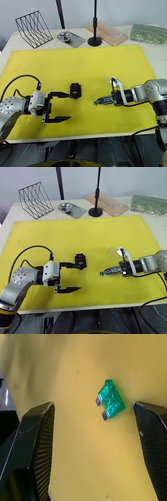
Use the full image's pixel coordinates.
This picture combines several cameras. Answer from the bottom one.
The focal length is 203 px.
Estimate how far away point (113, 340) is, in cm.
11.4
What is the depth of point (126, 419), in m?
0.106
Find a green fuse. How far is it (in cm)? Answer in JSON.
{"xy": [111, 400], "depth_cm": 11.0}
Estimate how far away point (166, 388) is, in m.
0.086
